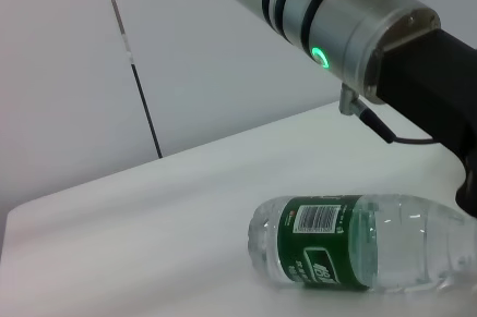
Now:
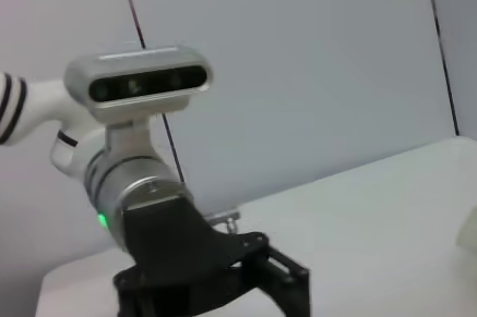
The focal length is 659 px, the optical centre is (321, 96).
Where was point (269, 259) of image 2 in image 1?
moved
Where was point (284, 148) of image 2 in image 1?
[252, 86]
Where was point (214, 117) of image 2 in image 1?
[181, 52]
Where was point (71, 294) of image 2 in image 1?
[40, 220]
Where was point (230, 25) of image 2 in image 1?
out of view
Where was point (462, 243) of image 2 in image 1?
hidden
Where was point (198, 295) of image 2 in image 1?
moved
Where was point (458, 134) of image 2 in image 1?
hidden
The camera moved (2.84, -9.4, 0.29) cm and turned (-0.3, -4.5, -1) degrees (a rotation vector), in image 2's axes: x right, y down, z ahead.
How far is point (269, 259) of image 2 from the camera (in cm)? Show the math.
Same point in image 1: it moved, so can't triangulate
Estimated depth ≈ 41.1 cm
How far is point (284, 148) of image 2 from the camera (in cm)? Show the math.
Same point in image 1: (252, 86)
Lens distortion: small
With the camera's turn undone = (252, 86) rotated by (0.3, 4.5, 1) degrees = (304, 82)
Parallax in y = 82 − 148 = -66 px
Pixels from centre = 82 − 96 = -14 px
Depth = (focal length × move down − pixels from centre × move ahead) / parallax = (659 × (-9.4) − (-14) × 0.29) / (-66) = (-6194.6 − (-4.06)) / (-66) = -6190.54 / (-66) = 93.8 cm
